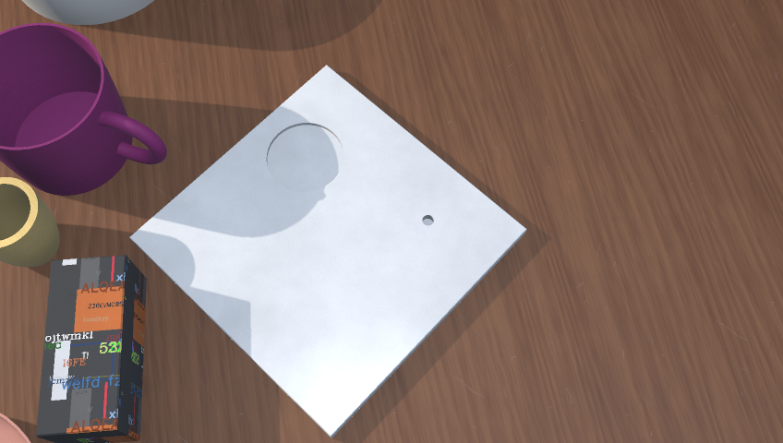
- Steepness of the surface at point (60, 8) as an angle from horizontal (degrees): 82°
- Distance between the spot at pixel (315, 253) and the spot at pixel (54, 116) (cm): 21.3 cm
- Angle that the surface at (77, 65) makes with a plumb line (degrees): 4°
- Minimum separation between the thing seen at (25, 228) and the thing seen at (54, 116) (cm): 0.9 cm
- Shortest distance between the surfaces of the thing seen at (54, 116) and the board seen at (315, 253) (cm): 2.4 cm
